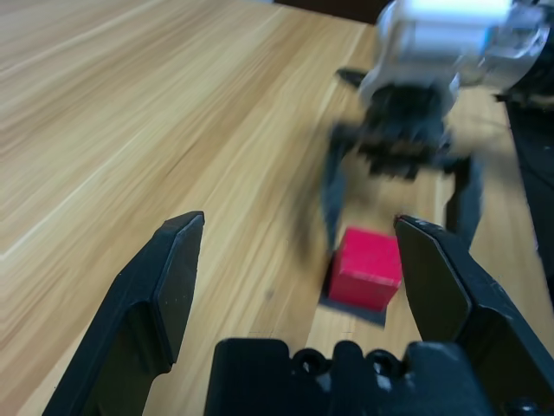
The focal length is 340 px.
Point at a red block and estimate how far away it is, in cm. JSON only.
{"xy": [367, 267], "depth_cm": 22.7}
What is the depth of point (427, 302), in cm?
9.9
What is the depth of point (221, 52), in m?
0.521
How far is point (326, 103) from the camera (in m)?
0.446
